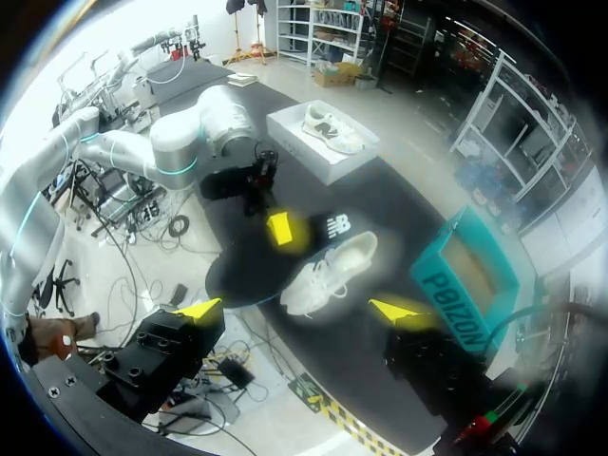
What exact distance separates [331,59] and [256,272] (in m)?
3.65

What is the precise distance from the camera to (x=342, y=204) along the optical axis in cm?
64.2

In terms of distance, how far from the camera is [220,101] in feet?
1.03

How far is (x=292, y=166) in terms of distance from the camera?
0.71m

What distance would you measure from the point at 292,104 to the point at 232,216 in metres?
0.73

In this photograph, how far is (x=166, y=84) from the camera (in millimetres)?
1284

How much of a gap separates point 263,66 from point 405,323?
188.17 inches

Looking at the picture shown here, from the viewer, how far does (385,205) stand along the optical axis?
0.65 metres

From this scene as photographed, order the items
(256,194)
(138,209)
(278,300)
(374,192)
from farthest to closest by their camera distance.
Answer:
(138,209) → (374,192) → (278,300) → (256,194)

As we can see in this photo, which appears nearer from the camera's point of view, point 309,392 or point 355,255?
point 355,255

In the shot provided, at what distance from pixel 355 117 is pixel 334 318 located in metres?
2.53

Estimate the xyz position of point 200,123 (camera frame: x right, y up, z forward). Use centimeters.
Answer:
(-19.2, 21.0, 32.3)

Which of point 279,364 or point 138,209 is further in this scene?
point 138,209

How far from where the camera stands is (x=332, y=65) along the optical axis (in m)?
2.27

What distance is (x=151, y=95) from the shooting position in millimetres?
2477

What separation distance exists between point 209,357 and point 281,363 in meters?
0.43

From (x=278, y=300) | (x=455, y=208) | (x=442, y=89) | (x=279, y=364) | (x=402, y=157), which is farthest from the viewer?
(x=442, y=89)

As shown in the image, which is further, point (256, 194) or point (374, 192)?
point (374, 192)

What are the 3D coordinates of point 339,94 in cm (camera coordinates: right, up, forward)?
(63.8, 208.2, 252.3)

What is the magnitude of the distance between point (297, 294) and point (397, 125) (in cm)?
274.3

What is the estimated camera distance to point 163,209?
1.49 metres

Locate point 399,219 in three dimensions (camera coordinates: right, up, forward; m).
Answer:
(0.348, 0.035, 0.626)

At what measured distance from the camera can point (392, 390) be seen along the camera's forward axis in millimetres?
381
